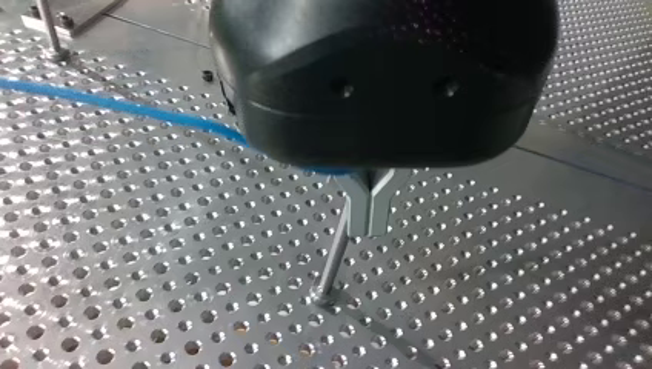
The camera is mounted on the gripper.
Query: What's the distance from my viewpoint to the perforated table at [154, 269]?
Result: about 0.287 meters
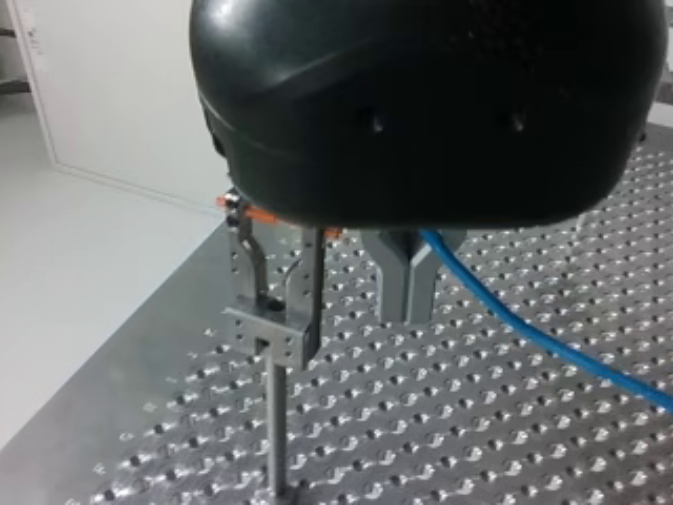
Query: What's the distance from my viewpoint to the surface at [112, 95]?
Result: about 1.520 meters
